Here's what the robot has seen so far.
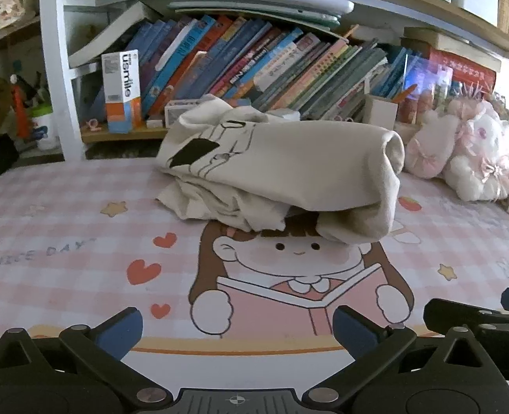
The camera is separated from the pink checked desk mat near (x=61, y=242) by 277 millimeters.
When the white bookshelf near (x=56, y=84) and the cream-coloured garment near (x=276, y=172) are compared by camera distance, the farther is the white bookshelf.
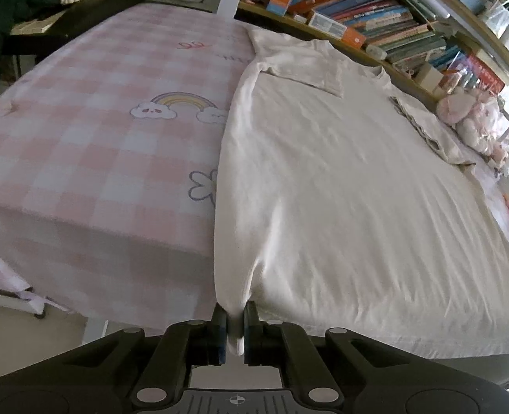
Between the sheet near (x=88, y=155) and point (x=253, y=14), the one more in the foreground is the sheet near (x=88, y=155).
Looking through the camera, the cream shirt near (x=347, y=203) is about 248 millimeters away.
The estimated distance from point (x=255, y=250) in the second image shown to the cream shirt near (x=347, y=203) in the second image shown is 117 millimeters.
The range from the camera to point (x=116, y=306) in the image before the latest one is 214 millimeters.
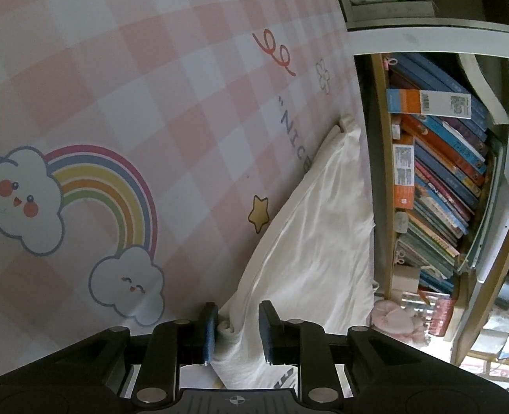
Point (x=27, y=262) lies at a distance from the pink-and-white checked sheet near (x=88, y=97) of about 64 millimeters.
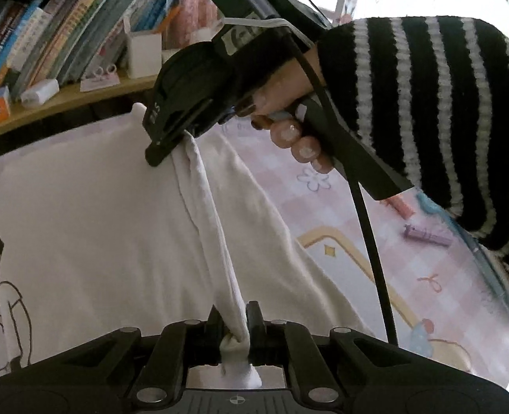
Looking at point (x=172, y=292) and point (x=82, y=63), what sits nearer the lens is point (x=172, y=292).
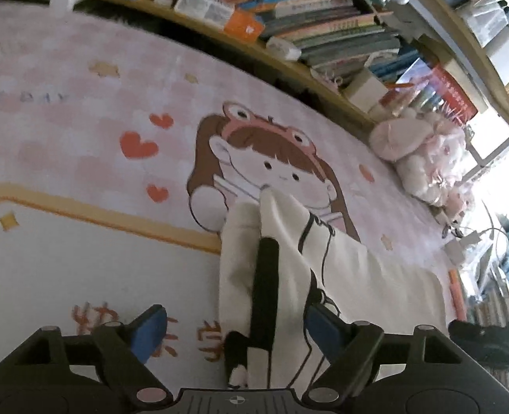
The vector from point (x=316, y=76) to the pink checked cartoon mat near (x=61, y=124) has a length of 437 millimeters.
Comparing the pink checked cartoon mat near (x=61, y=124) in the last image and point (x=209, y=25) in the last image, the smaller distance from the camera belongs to the pink checked cartoon mat near (x=61, y=124) in the last image.
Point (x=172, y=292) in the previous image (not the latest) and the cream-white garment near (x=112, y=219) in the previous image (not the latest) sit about 92 millimeters from each other.
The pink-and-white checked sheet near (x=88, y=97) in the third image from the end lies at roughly 94 millimeters from the camera.
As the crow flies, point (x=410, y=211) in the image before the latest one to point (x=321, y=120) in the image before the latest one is 225 millimeters.
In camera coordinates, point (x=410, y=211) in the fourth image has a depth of 324 millimeters.
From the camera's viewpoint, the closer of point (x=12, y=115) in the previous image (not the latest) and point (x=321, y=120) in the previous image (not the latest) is point (x=321, y=120) in the previous image (not the latest).
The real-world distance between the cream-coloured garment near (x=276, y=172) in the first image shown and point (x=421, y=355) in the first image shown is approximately 232 millimeters.
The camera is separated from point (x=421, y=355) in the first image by 72 millimeters.
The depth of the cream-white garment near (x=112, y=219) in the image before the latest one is 241 millimeters.
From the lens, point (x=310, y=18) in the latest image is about 448 millimeters away.
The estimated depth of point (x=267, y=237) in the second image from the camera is 183 millimeters.
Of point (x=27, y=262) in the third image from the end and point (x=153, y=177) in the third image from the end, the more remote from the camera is point (x=153, y=177) in the third image from the end.
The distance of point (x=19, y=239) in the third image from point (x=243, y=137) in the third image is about 134 millimeters.
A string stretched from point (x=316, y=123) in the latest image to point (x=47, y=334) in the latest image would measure 451 millimeters.
